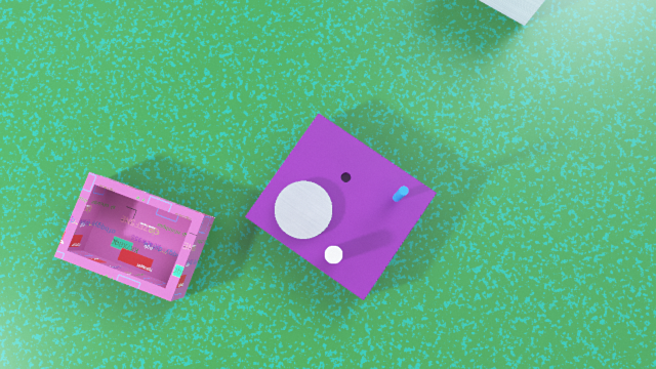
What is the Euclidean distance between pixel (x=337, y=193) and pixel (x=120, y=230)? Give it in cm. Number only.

16.6

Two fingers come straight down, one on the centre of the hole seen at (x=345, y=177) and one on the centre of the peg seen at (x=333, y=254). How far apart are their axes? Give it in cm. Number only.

5.4

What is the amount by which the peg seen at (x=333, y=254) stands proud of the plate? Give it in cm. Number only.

2.3

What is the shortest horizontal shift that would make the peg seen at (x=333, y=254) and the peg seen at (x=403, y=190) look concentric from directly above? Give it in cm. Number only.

5.9

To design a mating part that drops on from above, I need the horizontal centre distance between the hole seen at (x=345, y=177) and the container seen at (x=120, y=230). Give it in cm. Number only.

15.7

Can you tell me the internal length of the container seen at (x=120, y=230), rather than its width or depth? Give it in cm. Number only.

7.5

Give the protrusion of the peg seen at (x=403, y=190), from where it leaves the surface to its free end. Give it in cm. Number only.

4.7

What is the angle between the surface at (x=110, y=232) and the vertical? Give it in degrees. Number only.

90

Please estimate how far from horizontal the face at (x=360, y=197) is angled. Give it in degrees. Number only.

0

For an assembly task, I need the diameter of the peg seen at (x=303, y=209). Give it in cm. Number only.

4.0

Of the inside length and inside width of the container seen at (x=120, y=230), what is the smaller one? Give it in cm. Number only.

5.0

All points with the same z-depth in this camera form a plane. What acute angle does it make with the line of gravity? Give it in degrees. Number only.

83

